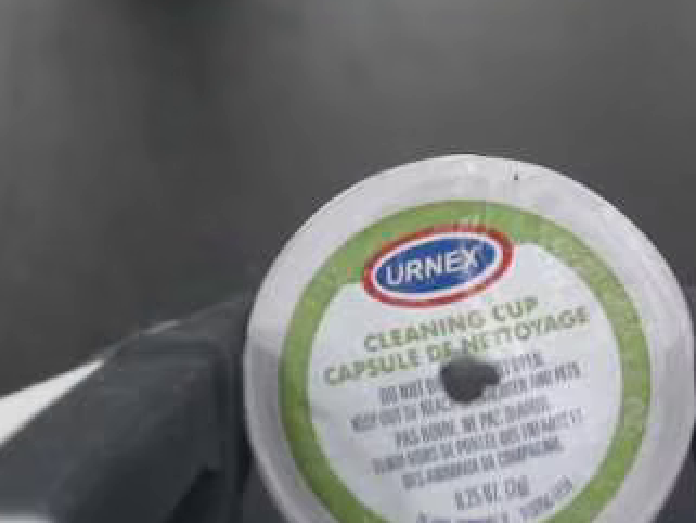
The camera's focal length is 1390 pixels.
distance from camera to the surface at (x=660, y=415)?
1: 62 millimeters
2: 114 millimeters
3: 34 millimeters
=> 2
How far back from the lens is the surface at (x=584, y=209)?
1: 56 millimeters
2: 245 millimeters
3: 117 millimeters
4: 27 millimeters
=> 3
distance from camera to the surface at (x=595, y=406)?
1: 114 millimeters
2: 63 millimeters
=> 1
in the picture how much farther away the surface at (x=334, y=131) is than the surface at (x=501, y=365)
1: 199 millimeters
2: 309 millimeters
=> 2
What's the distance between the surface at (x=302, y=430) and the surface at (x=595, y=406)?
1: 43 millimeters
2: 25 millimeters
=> 2
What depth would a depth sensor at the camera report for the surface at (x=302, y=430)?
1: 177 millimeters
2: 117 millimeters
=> 2
